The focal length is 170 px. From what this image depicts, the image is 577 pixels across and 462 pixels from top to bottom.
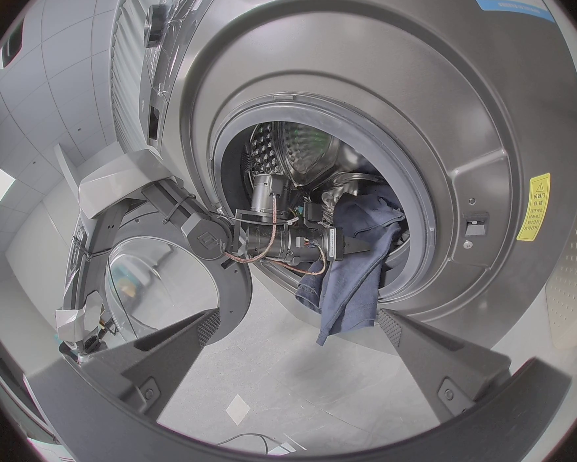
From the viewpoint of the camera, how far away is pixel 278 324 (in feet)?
2.254

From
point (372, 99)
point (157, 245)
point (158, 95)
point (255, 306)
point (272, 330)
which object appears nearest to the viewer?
point (372, 99)

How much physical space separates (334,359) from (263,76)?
25.91 inches

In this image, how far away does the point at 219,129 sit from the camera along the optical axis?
0.176 m

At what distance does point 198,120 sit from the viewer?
0.190 metres

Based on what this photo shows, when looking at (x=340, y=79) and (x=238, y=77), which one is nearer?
(x=340, y=79)

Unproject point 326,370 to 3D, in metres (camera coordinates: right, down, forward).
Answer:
(0.115, 0.436, 0.437)

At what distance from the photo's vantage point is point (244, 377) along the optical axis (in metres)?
0.539

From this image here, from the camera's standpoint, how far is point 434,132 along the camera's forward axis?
7.4cm

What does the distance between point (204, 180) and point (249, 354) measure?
0.697 m

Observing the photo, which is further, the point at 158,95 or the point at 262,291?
the point at 262,291

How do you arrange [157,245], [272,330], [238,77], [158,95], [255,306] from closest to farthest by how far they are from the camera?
[238,77]
[158,95]
[157,245]
[272,330]
[255,306]

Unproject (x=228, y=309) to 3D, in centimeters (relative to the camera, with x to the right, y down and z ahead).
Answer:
(-15.1, 19.7, 39.8)

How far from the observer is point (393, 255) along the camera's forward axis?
0.780 ft

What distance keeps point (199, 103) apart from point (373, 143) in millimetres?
205

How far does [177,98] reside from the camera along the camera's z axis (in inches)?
6.50

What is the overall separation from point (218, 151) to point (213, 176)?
60mm

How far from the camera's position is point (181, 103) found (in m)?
0.170

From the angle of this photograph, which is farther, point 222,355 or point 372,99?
point 222,355

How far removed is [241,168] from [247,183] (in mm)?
45

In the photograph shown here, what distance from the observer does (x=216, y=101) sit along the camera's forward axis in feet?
0.499

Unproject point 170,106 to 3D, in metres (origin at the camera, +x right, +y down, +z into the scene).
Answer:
(-0.174, -0.178, 0.183)
